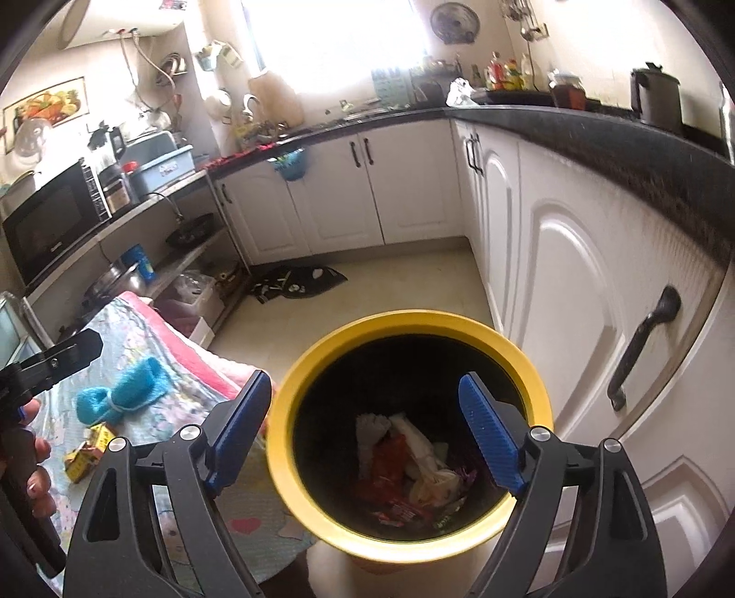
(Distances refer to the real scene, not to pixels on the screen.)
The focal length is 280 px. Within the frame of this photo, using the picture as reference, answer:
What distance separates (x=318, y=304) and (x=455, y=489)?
44.05 inches

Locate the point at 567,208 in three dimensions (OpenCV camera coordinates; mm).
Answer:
(229, -106, 246)

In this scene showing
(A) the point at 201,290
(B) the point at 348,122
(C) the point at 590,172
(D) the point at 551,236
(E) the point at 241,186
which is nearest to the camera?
(C) the point at 590,172

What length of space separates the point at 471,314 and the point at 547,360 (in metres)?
0.69

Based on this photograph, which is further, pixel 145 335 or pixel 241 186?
pixel 241 186

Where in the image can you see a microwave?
(50, 221)

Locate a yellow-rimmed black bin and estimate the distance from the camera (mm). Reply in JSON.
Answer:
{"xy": [408, 323], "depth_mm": 329}

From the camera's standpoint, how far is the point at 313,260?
1.57 meters

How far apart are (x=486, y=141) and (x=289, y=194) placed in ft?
3.39

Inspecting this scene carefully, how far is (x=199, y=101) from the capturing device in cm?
121.6

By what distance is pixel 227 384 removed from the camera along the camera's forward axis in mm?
258

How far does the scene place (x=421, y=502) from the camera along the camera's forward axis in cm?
31.7

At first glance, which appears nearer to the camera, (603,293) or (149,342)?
(603,293)

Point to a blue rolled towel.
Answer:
(123, 390)

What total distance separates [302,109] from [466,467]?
197.4 centimetres

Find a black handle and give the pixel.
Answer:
(643, 341)

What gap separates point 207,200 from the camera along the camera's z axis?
1372mm

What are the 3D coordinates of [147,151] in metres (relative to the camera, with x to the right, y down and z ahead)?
(-1.202, -0.833, 1.039)

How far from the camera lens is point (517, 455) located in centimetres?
6.4

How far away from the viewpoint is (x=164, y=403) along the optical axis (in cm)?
24.9

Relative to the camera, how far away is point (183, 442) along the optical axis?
6.1 centimetres
